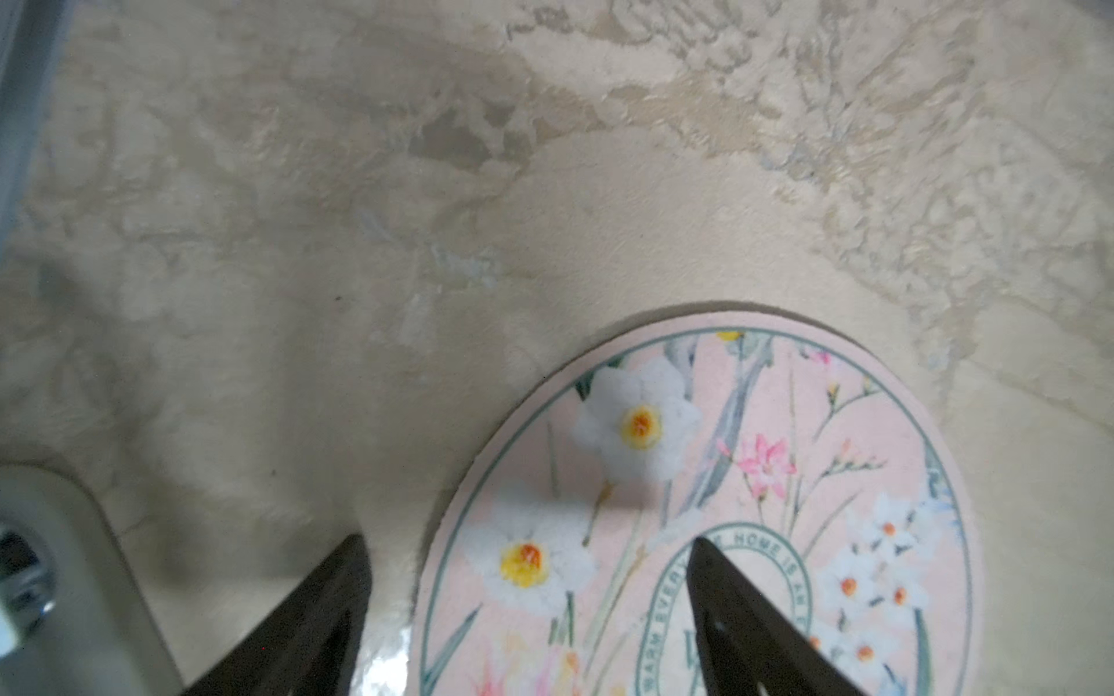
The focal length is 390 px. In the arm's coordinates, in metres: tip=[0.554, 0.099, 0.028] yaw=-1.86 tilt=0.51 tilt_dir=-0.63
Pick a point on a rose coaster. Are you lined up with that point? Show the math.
Rose coaster: pixel (733, 428)
Spot straight below the gripper: (545, 556)
Error right in the picture ≈ 0.052 m
Error up in the picture ≈ 0.028 m
Picture right, in the arm's axes = (cos(yaw), sin(yaw)) = (cos(-1.86), sin(-1.86)) = (-0.285, -0.958)
Picture up, in the arm's axes = (-sin(yaw), cos(yaw)) = (0.958, -0.285)
Move = error right × picture right + error up × picture up = 0.052 × (-0.285, -0.958) + 0.028 × (0.958, -0.285) = (0.012, -0.058) m
Target = tip + move = (0.554, 0.099) + (0.012, -0.058) = (0.566, 0.041) m
Length of the move = √(0.012² + (-0.058)²) = 0.059 m
Lined up (within 0.02 m)? 0.059 ≥ 0.02, so no
